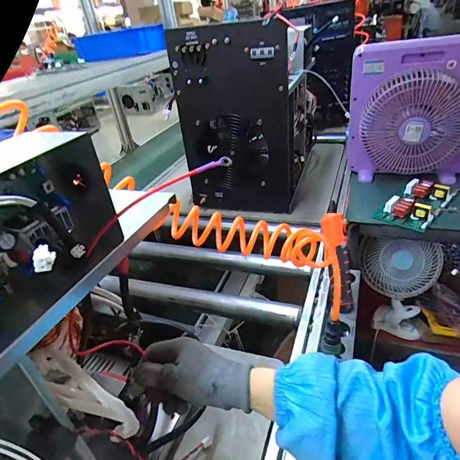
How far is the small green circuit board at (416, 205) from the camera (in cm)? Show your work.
Edges: (373, 216), (459, 189)
Actual span: about 21.8 cm
Span in the image = sqrt((459 - 373)^2 + (216 - 189)^2) = 90 px
Focal length: about 350 px
Distance from the camera = focal length * actual span / span in the image = 350 * 21.8 / 90 = 84.8 cm
